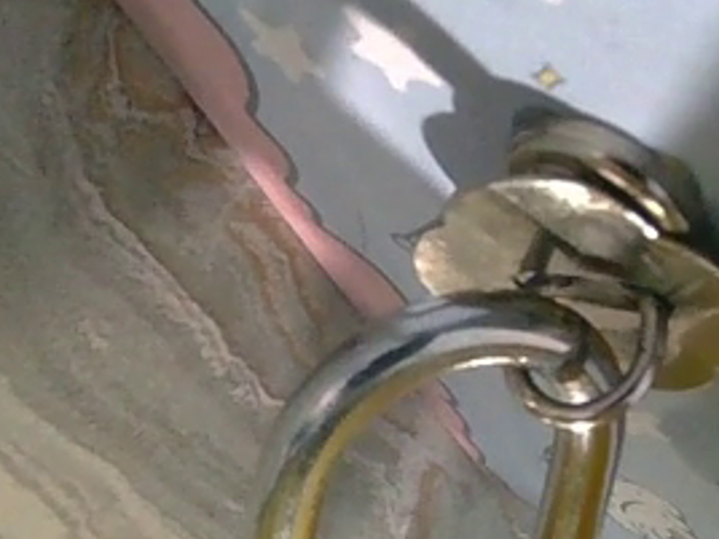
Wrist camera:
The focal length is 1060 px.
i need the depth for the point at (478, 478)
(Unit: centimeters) I'd estimate 14.0 cm.
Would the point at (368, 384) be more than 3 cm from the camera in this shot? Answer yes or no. yes
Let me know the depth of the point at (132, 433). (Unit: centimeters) 9.6 cm or so.
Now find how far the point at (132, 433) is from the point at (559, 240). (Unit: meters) About 0.052 m.
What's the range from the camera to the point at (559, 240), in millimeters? 58 mm or so.
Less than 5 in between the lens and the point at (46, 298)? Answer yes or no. yes
